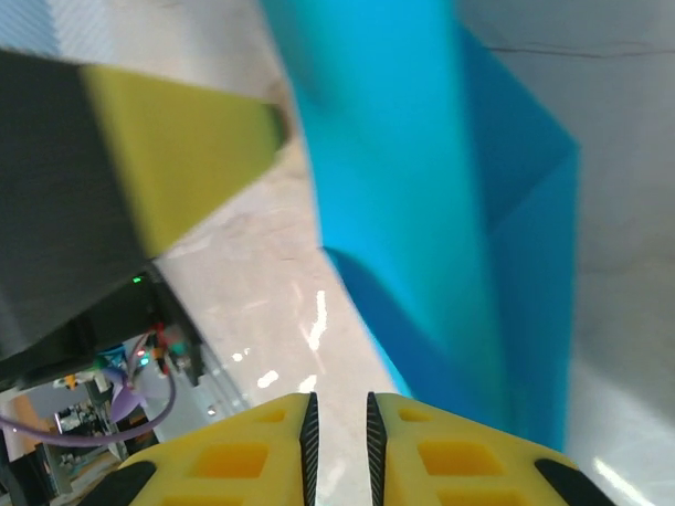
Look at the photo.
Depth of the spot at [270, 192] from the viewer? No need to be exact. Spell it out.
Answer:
nineteen centimetres
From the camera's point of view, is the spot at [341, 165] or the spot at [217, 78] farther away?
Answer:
the spot at [217, 78]
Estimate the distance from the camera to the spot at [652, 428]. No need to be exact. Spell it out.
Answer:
nine centimetres
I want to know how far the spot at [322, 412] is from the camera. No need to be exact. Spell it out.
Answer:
twenty-one centimetres
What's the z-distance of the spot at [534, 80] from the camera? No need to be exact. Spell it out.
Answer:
nine centimetres
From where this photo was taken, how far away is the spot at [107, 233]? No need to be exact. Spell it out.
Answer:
eight centimetres
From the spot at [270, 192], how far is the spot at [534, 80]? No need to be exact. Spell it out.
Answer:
twelve centimetres
